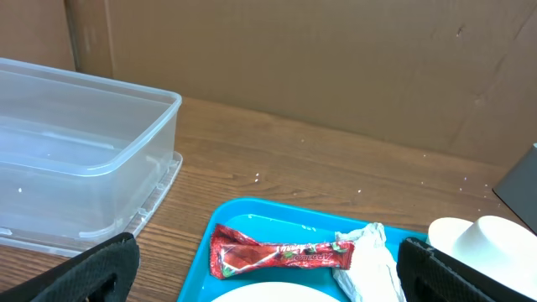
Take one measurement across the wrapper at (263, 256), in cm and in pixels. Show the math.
Actual size: about 13.3 cm
Endpoints: (211, 250), (349, 268)
Size in the image = sqrt((349 - 211)^2 + (268 - 250)^2) = 139 px
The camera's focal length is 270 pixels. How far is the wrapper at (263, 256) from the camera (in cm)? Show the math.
Depth = focal length * actual size / size in the image = 270 * 13.3 / 139 = 25.8 cm
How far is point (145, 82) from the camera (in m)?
0.625
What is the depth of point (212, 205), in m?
0.340
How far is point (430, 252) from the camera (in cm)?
7.9
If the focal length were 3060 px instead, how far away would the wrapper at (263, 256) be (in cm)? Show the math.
Depth = focal length * actual size / size in the image = 3060 * 13.3 / 139 = 292.8 cm
